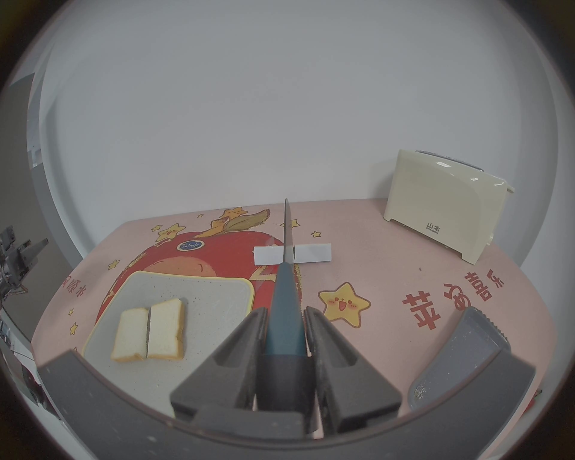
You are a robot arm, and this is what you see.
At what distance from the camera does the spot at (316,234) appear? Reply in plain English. The spot at (316,234) is at a depth of 0.301m.
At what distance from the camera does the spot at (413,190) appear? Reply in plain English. The spot at (413,190) is at a depth of 0.248m.
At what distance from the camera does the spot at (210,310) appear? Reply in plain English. The spot at (210,310) is at a depth of 0.172m.
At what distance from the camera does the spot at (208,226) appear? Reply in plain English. The spot at (208,226) is at a depth of 0.357m.
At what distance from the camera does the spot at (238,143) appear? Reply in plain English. The spot at (238,143) is at a depth of 0.348m.
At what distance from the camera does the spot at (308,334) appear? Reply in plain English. The spot at (308,334) is at a depth of 0.068m.
